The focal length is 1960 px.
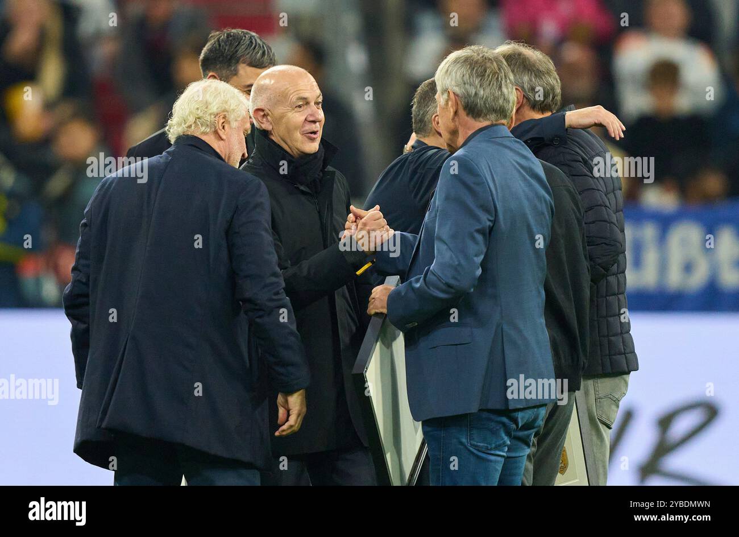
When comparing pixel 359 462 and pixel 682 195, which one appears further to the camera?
pixel 682 195

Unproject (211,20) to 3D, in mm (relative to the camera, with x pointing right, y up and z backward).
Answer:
(-1094, 1720, -13594)

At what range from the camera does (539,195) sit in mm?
4473

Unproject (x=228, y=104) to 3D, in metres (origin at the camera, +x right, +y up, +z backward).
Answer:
(-0.34, 0.40, -4.74)

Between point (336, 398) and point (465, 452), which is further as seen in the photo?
point (336, 398)

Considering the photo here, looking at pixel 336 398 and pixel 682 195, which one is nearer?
pixel 336 398

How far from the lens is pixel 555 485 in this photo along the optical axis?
529 cm

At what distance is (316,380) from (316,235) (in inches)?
15.8

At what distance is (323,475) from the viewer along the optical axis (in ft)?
17.3

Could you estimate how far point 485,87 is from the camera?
14.6 feet

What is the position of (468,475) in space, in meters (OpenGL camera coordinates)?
(0.21, -0.45, -4.24)

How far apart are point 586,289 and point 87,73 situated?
9408 mm

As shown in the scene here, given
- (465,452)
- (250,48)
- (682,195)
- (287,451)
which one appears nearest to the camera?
(465,452)

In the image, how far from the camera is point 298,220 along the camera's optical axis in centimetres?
523

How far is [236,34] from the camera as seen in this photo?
6.50m

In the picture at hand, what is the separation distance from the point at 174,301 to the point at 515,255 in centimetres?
77

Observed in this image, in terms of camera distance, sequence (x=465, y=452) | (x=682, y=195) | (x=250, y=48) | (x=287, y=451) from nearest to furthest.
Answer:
1. (x=465, y=452)
2. (x=287, y=451)
3. (x=250, y=48)
4. (x=682, y=195)

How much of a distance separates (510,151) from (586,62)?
9116 millimetres

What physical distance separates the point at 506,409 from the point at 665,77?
9.36 m

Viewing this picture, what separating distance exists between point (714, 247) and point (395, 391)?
652 cm

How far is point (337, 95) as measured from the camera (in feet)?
45.0

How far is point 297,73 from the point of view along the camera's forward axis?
5418mm

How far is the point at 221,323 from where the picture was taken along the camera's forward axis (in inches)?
177
